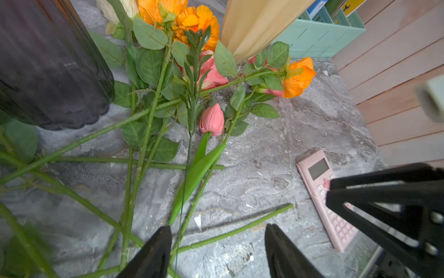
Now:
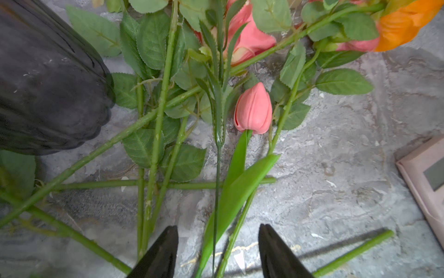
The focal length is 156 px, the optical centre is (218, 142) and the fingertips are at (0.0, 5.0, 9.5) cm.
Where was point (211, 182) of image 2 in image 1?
[181, 165]
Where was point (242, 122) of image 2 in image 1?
[205, 126]
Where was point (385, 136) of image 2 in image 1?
[290, 147]
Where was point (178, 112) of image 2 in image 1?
[162, 114]
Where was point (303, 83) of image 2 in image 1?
[244, 108]
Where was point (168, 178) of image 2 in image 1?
[151, 159]
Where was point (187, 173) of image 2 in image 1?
[164, 157]
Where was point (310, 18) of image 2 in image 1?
[248, 72]
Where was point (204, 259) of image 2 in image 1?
[172, 219]
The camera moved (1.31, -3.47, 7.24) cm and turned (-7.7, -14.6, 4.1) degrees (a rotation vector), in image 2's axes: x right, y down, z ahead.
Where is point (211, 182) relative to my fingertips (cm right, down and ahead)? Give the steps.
In image 1: (181, 165)
Lens distortion: small
Corrected for the turn = (181, 165) rotated by (7.7, 14.6, -4.1) degrees = (223, 145)
Disparity in y = 145 − 182 = -37 px
Pixels from centre = 145 − 142 = 3 px
Depth = (focal length × move down − pixels from centre × move ahead) / disparity = (156 × (-3.47) − 3 × 7.24) / (-37) = (-541.32 − 21.72) / (-37) = -563.04 / (-37) = 15.2 cm
Right of the camera ≈ -0.6 cm
Down from the camera ≈ 3.7 cm
Offset = (right, down, depth) − fingertips = (-0.6, 3.7, 15.2) − (0.0, 5.0, 9.5) = (-0.6, -1.3, 5.7) cm
Between the fingers? no
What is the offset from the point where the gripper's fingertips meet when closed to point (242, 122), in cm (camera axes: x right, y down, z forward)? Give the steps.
In image 1: (205, 126)
Lens distortion: small
Corrected for the turn = (205, 126) rotated by (7.7, 14.6, -4.1) degrees = (243, 104)
Disparity in y = 104 − 122 = -18 px
Pixels from centre = 104 − 142 = -38 px
Depth = (focal length × move down − pixels from centre × move ahead) / disparity = (156 × (-3.47) − (-38) × 7.24) / (-18) = (-541.32 − (-275.12)) / (-18) = -266.2 / (-18) = 14.8 cm
Right of the camera = (x − centre x) × depth / focal length = (242 − 218) × 14.8 / 156 = 2.3 cm
Down from the camera = (y − centre y) × depth / focal length = (122 − 142) × 14.8 / 156 = -1.9 cm
Offset = (right, down, depth) − fingertips = (2.3, -1.9, 14.8) − (0.0, 5.0, 9.5) = (2.3, -6.9, 5.3) cm
Between the fingers? no
